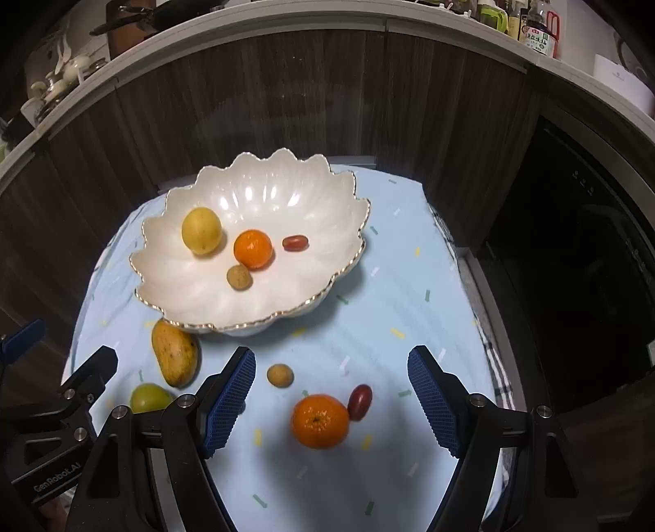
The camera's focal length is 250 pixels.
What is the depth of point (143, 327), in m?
0.242
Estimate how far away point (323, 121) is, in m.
0.454
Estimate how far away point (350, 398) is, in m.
0.198
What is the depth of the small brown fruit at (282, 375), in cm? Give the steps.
Actual size: about 2.4 cm
Edges: (266, 375), (294, 375)
Size in pixels = 294 - 266 = 28 px
Distance = focal length * actual size / size in pixels = 250 * 2.4 / 28 = 21.4 cm
